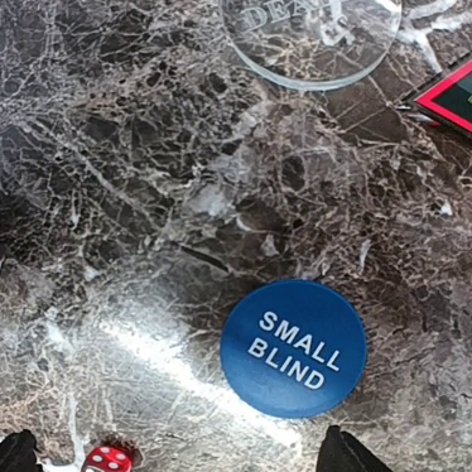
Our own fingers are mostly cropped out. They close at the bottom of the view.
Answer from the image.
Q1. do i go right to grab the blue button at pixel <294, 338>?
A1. Yes.

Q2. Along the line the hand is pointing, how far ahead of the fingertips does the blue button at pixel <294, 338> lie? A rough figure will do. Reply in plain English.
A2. The gripper's remaining advance to be level with the blue button at pixel <294, 338> is 0.04 m.

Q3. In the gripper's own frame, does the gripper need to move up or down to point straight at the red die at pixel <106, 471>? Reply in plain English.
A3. In the gripper's frame, pointing straight at the red die at pixel <106, 471> requires the gripper to move down.

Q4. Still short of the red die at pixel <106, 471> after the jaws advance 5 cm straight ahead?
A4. No.

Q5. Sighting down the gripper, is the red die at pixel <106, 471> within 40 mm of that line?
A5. No.

